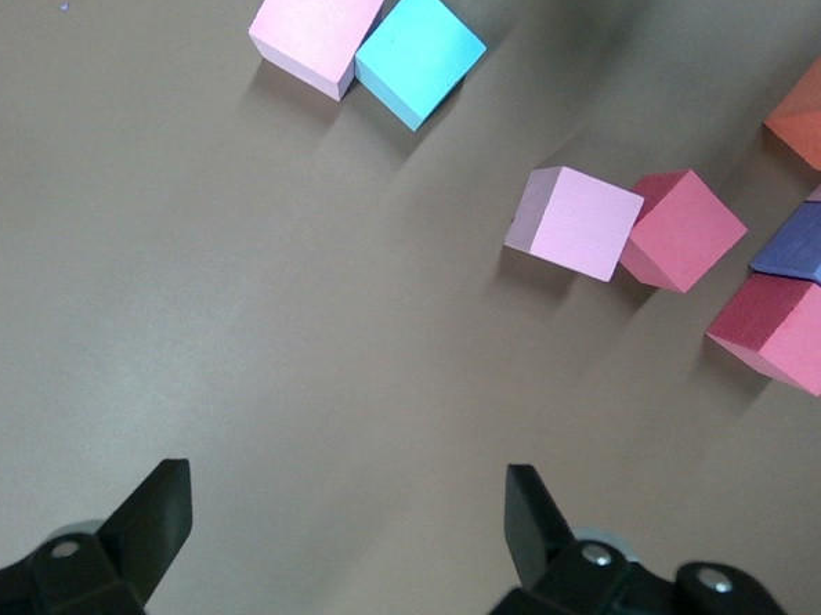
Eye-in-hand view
1. Which gripper-frame move puts the fingers right at the pink block at x=315, y=17? Measure in cm. Use a full sentence.
Reaching the pink block at x=315, y=17 means the fingers travel 3.1 centimetres to the left, 21.4 centimetres up and 18.2 centimetres forward.
2. Which gripper-frame move puts the fingers right at the red block at x=770, y=324? Measure in cm. Use a full sentence.
Reaching the red block at x=770, y=324 means the fingers travel 28.4 centimetres to the right, 1.9 centimetres up and 21.4 centimetres forward.
3. Which gripper-frame move puts the fingers right at the sky blue block at x=423, y=49? Measure in cm. Use a full sentence.
Reaching the sky blue block at x=423, y=49 means the fingers travel 3.5 centimetres to the right, 19.6 centimetres up and 18.4 centimetres forward.
